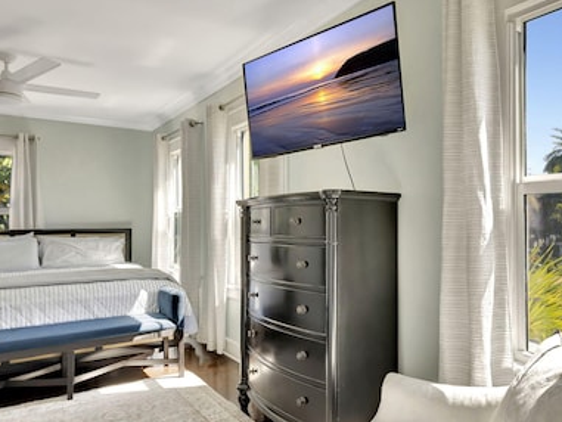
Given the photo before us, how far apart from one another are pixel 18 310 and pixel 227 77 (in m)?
2.46

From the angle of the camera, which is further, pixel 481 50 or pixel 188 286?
pixel 188 286

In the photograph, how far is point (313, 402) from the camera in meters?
2.17

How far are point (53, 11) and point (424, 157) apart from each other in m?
2.49

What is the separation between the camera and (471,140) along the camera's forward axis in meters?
1.78

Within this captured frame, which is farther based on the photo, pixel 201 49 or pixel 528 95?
pixel 201 49

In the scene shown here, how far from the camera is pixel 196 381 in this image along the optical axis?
135 inches

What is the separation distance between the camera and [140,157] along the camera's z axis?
20.0 feet

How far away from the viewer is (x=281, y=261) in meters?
2.40

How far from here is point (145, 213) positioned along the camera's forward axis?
612cm

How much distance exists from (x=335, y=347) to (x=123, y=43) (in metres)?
2.77

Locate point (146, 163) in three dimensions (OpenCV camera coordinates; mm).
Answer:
(-1793, -643, 6135)

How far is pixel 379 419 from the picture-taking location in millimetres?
1595

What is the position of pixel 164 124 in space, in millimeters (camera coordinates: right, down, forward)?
(-1453, -1079, 5722)

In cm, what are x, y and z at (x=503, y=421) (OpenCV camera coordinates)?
(51, 48, 106)

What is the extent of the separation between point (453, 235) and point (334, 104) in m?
0.98

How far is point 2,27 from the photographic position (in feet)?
10.5

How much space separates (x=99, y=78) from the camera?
4.33 meters

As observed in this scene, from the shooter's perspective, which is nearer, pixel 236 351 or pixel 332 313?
pixel 332 313

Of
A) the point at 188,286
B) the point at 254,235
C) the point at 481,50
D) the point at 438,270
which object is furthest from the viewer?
the point at 188,286

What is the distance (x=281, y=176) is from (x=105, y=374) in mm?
2066

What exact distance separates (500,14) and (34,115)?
5204 millimetres

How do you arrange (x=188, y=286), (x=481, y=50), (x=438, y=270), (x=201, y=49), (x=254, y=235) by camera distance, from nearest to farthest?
(x=481, y=50), (x=438, y=270), (x=254, y=235), (x=201, y=49), (x=188, y=286)
